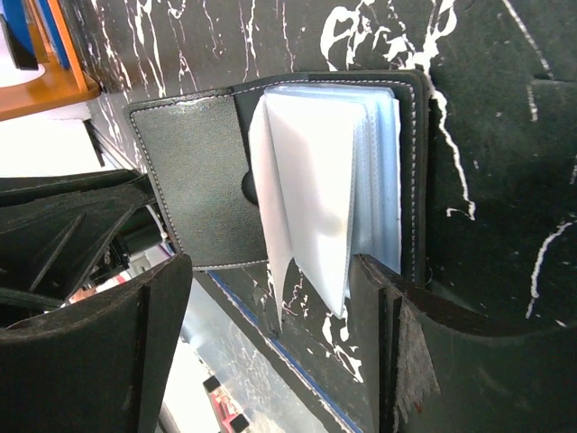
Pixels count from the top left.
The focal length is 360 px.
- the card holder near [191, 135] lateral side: left
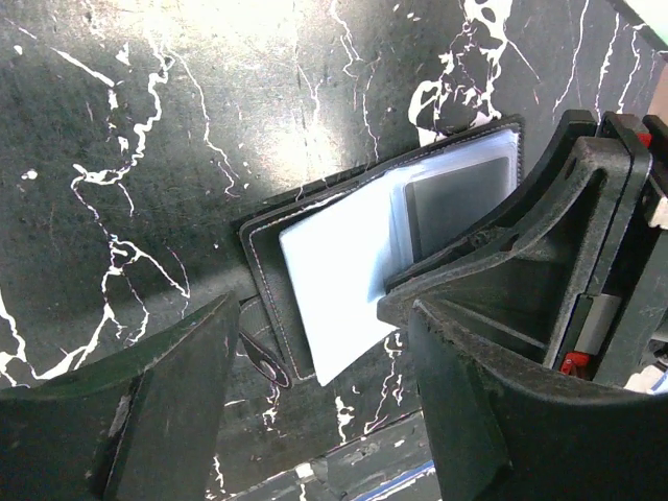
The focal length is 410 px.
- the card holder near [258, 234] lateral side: left
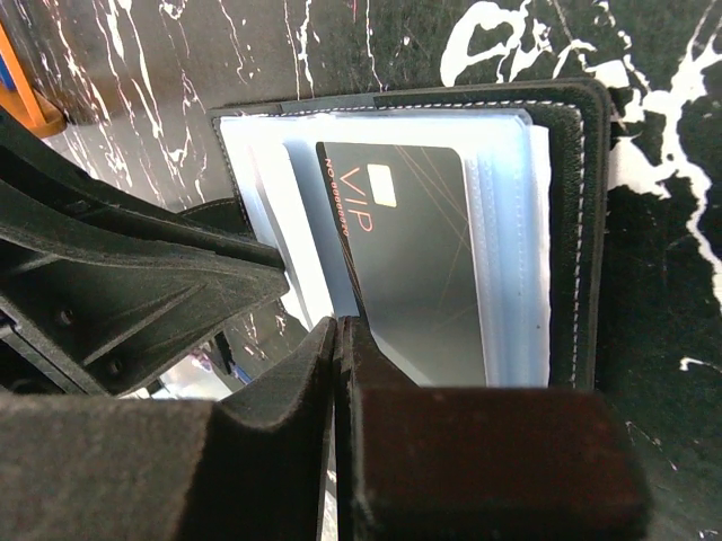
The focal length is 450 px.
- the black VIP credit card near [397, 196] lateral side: right
